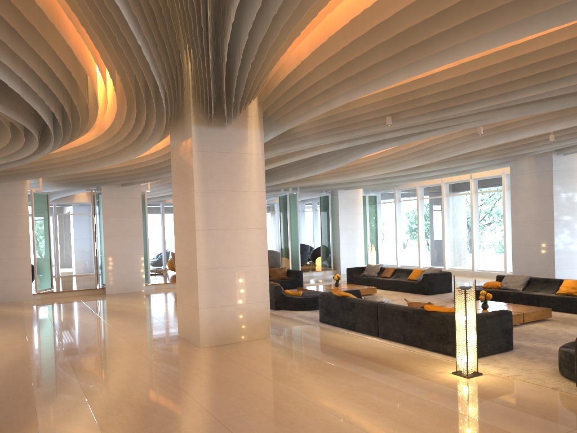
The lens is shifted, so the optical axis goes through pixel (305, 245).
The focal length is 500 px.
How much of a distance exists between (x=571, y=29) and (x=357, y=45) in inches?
93.4

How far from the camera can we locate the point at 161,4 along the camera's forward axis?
447cm

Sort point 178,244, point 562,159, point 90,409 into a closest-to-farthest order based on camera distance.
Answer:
point 90,409 < point 178,244 < point 562,159

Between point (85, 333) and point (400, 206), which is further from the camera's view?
point (400, 206)

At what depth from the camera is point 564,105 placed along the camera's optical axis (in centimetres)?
748

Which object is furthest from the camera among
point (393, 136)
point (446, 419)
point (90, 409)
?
point (393, 136)

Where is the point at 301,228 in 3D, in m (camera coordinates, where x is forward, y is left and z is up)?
(28.51, 0.26, 0.95)

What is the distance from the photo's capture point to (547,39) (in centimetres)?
578

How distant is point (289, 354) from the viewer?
7340 millimetres

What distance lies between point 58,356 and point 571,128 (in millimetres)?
10570

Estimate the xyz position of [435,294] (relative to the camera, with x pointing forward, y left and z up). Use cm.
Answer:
(1333, -347, -131)

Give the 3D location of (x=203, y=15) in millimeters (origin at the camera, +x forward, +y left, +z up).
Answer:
(5098, 1042, 2344)

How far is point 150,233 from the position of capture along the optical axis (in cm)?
2447

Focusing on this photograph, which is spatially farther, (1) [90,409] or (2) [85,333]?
(2) [85,333]

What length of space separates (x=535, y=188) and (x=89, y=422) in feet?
38.8

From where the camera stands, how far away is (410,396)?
5.31 metres

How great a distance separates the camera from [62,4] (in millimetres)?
4798

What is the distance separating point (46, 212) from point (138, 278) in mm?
3616

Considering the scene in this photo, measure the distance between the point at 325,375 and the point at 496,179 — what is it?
1320 centimetres

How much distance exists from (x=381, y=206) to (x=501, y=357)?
16.2m

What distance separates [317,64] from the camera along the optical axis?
6173 mm

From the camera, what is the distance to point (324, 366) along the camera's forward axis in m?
6.59

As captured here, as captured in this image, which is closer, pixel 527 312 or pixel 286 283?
pixel 527 312
